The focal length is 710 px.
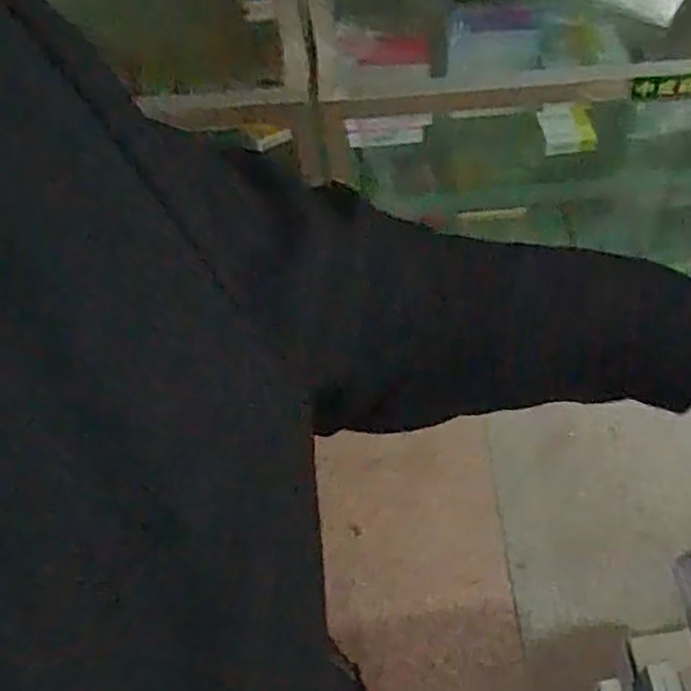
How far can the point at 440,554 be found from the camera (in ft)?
4.649

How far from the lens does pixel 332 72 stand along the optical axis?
1054 millimetres

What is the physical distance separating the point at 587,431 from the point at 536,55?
2.508ft

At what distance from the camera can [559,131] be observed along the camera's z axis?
46.67 inches

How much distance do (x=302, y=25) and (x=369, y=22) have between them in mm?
184

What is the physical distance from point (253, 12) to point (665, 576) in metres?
1.176

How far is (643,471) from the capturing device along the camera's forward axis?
141.4cm

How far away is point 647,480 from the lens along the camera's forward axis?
1.399 meters

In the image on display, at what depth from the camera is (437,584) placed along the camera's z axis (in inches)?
54.29

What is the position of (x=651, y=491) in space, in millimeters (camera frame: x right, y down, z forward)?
(649, 309, 1384)

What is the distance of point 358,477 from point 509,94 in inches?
34.15

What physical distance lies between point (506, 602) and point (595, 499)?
0.962ft

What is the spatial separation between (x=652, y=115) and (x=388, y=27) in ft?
1.470

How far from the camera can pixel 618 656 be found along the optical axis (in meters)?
1.214

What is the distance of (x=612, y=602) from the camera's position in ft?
4.147

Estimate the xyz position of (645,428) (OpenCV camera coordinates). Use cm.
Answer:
(65.7, 18.1, 144.0)

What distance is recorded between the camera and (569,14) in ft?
3.582

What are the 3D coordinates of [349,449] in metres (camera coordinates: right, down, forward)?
(0.024, 0.234, 1.588)
